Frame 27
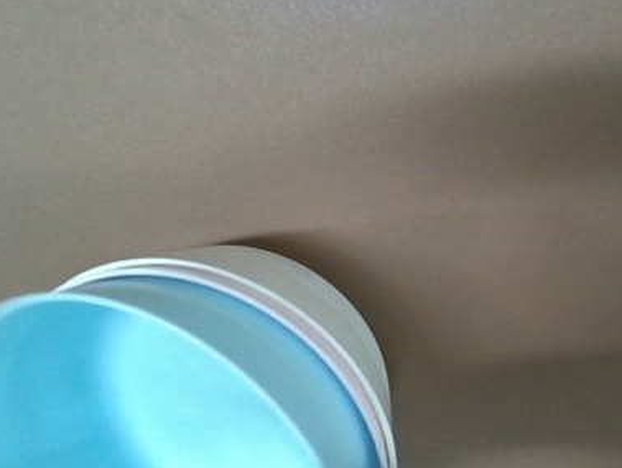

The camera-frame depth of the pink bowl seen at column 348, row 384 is 0.159 metres.
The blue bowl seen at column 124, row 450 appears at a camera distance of 0.208 metres.
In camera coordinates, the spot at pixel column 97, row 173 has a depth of 0.224 metres.
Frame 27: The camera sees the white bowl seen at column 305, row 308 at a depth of 0.170 metres.
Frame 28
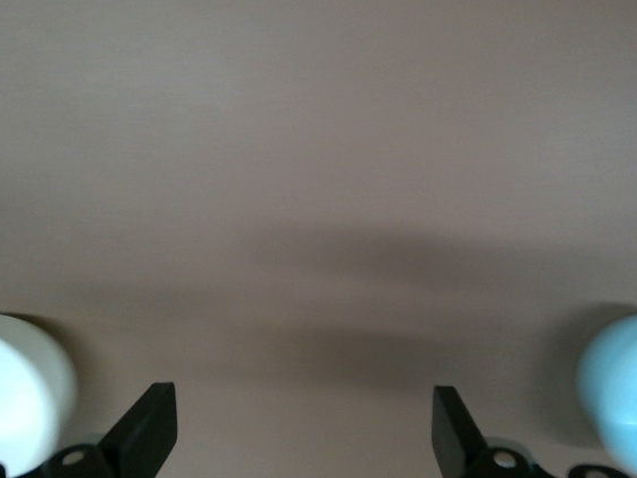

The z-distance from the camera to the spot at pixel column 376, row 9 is 0.278 metres.
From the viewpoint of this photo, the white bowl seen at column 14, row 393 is 0.284 metres away.
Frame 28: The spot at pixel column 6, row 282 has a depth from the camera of 0.307 metres.
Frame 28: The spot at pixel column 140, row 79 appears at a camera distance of 0.286 metres.
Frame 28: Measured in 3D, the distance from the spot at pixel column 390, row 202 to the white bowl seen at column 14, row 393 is 0.273 metres.
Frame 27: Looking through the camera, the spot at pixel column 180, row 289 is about 0.160 metres away.
